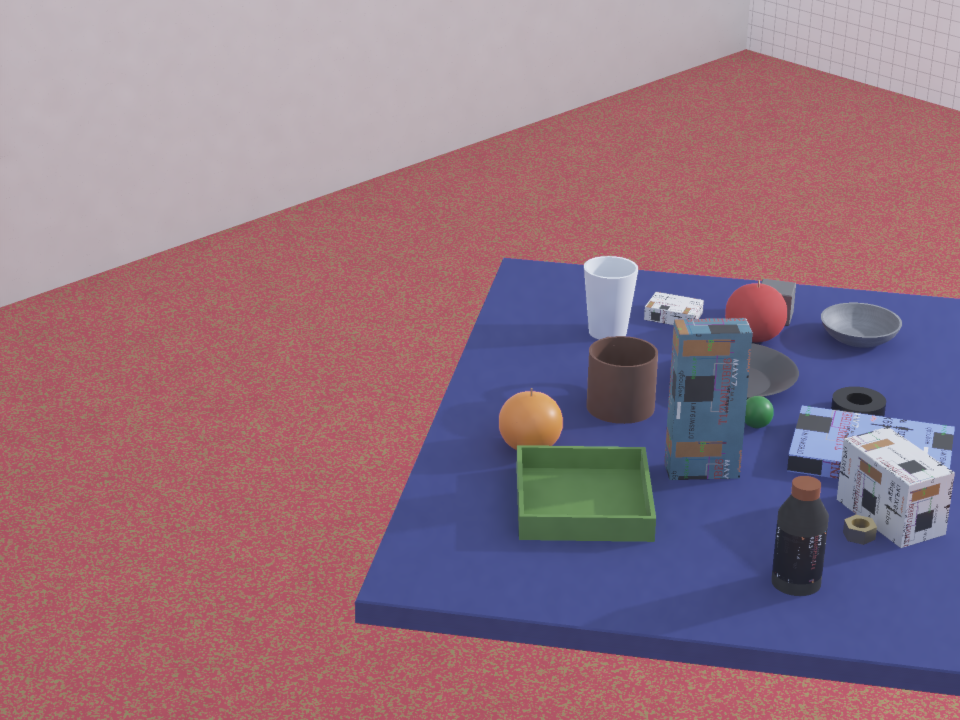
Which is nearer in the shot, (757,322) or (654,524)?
(654,524)

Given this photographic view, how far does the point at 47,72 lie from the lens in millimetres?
4417

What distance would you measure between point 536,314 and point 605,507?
1.693 ft

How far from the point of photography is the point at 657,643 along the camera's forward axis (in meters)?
2.023

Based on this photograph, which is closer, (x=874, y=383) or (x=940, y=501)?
(x=940, y=501)

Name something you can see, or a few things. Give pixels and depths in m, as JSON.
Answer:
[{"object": "box", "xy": [672, 308], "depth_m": 2.671}, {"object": "nut", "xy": [859, 529], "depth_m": 2.179}]

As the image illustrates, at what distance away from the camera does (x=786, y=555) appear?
2.074 meters

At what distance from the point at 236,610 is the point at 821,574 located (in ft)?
5.225

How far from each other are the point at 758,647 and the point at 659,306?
766 mm

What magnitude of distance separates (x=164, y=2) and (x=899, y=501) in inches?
113.48

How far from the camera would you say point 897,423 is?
2.387m

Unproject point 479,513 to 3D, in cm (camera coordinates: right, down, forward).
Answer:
(-0.1, 17.4, 222.9)

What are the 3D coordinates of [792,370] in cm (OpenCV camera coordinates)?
(40.1, 1.3, 251.6)

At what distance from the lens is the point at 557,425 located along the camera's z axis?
232.8cm

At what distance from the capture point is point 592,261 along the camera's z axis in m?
2.628

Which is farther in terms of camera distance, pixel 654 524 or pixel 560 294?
pixel 560 294

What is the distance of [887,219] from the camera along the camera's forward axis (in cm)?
509.2

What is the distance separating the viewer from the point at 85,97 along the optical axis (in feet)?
14.814
